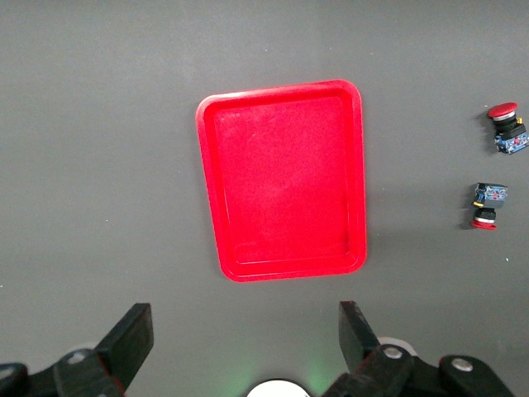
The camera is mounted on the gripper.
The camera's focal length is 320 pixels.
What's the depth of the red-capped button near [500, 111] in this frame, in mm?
500 millimeters
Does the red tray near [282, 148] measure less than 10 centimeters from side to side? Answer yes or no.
No
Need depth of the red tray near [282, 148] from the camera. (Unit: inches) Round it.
22 inches
